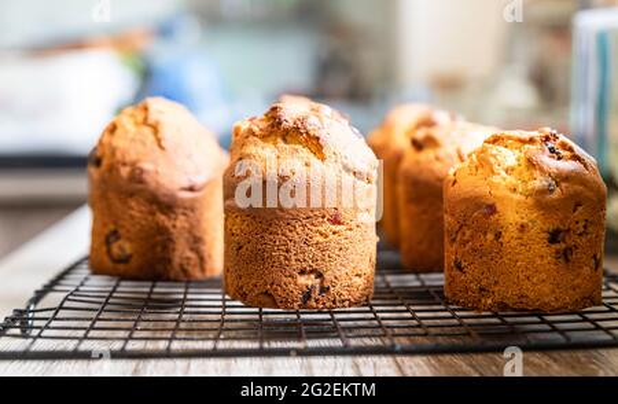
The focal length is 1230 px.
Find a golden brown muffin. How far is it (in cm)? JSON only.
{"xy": [304, 210], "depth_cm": 50.8}
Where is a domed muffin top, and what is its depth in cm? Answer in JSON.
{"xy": [532, 164], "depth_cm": 49.5}
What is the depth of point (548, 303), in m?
0.49
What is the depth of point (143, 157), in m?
0.58
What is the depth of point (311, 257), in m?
0.51
